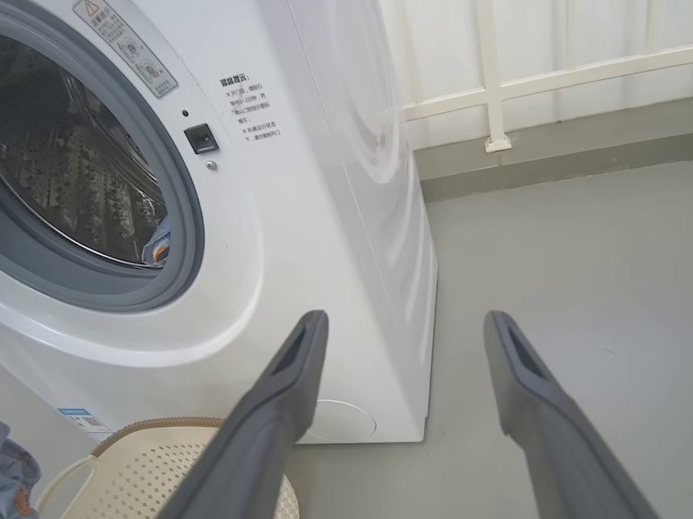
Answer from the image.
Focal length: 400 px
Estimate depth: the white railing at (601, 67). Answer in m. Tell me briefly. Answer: From where the picture was taken, the white railing at (601, 67) is about 0.827 metres away.
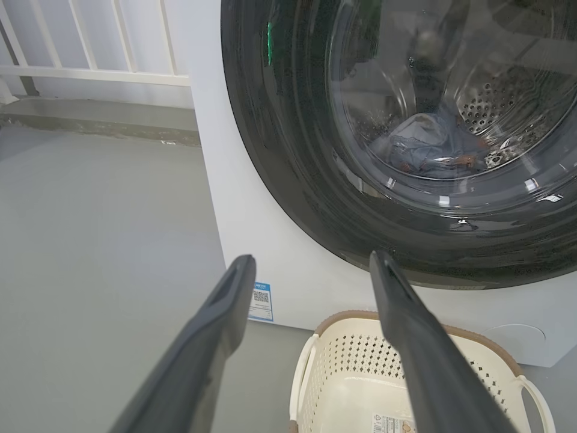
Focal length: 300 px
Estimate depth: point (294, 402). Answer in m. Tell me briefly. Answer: From where the picture was taken, point (294, 402) is about 0.328 metres away.
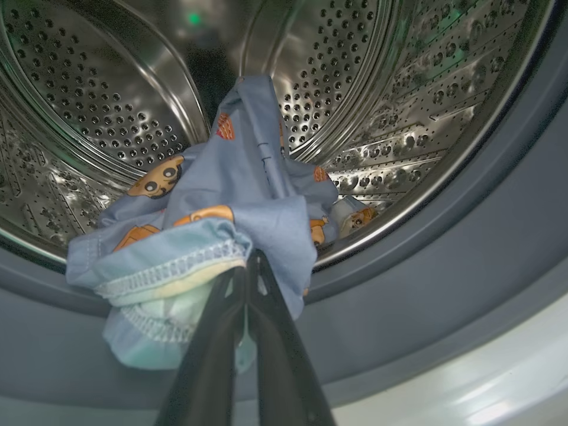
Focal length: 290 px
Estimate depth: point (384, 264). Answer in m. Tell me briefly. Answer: From where the picture was taken, point (384, 264) is about 0.191 metres away.
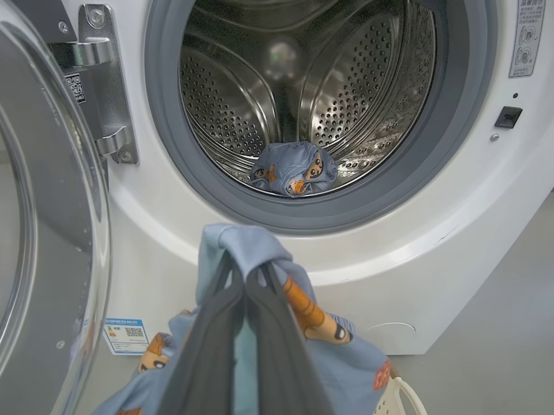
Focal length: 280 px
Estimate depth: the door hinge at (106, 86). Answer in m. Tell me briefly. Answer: From where the picture was taken, the door hinge at (106, 86) is about 0.209 metres away.
